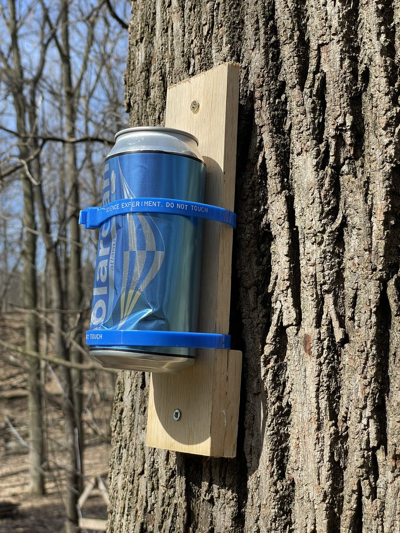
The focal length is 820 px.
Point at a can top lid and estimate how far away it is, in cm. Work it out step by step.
Position in the image: (154, 130)
Endpoints: (117, 132), (197, 138)
Apparent size = √((197 - 117)² + (138 - 132)²) = 80 px
Actual size ≈ 5.2 cm
Depth = focal length × actual size / apparent size = 820 × 5.2 / 80 = 53.3 cm
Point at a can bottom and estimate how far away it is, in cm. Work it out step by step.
Position in the image: (141, 360)
Endpoints: (90, 355), (194, 364)
Apparent size = √((194 - 90)² + (364 - 355)²) = 104 px
Actual size ≈ 6.5 cm
Depth = focal length × actual size / apparent size = 820 × 6.5 / 104 = 51.2 cm
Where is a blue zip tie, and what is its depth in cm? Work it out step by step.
Position in the image: (154, 206)
Endpoints: (80, 212), (232, 211)
Apparent size = √((232 - 80)² + (212 - 211)²) = 152 px
Actual size ≈ 9.8 cm
Depth = focal length × actual size / apparent size = 820 × 9.8 / 152 = 52.9 cm
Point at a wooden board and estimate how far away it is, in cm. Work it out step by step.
Position in the image: (210, 367)
Endpoints: (197, 452), (218, 66)
Apparent size = √((218 - 197)² + (452 - 66)²) = 387 px
Actual size ≈ 25.5 cm
Depth = focal length × actual size / apparent size = 820 × 25.5 / 387 = 54.0 cm
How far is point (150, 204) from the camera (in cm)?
51.7
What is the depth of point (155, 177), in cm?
52.7
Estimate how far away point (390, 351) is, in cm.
48.8
